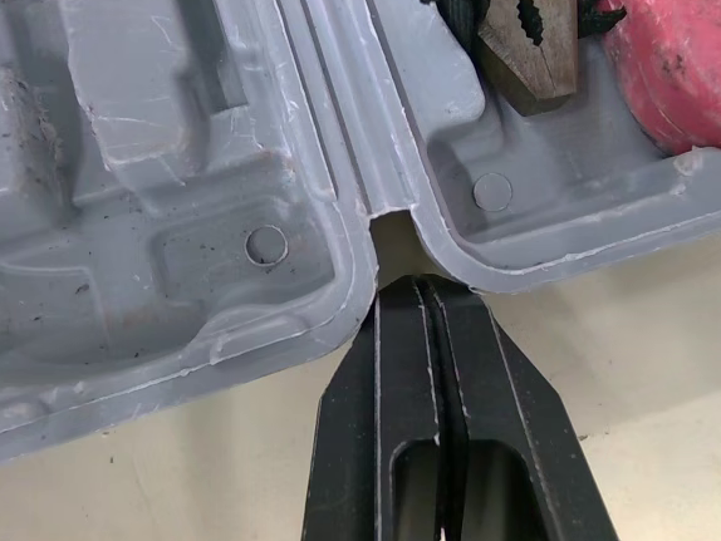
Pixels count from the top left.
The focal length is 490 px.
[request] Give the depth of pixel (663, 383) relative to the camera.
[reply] 10.2 cm
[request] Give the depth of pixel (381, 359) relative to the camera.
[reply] 7.0 cm
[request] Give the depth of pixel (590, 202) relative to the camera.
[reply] 9.7 cm
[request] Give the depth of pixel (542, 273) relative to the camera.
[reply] 8.3 cm
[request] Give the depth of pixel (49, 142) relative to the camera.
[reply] 9.3 cm
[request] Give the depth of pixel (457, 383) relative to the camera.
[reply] 6.5 cm
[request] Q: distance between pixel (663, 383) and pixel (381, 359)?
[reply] 7.0 cm
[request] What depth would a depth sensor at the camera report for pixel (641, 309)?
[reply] 10.2 cm
